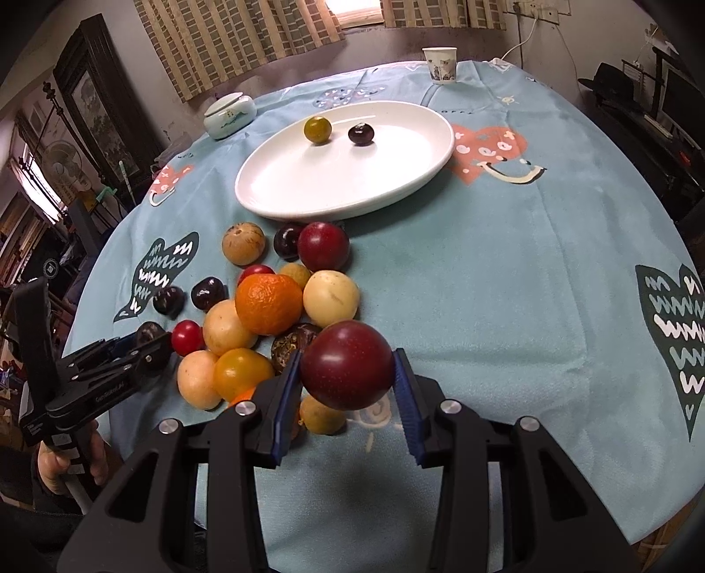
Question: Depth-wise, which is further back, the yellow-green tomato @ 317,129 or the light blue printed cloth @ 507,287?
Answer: Of the yellow-green tomato @ 317,129 and the light blue printed cloth @ 507,287, the camera is farther from the yellow-green tomato.

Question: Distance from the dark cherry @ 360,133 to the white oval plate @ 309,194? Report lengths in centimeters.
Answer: The straight-line distance between the white oval plate @ 309,194 and the dark cherry @ 360,133 is 10.7 centimeters.

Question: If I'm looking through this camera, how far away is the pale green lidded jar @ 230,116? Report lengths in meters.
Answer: The range from the camera to the pale green lidded jar @ 230,116 is 0.489 meters.

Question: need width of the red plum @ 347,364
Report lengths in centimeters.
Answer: The width of the red plum @ 347,364 is 3.9 centimeters.

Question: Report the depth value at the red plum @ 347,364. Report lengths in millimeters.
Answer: The red plum @ 347,364 sits 102 millimeters from the camera.

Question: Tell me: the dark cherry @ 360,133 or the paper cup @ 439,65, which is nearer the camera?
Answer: Of the two, the dark cherry @ 360,133 and the paper cup @ 439,65, the one nearest the camera is the dark cherry.

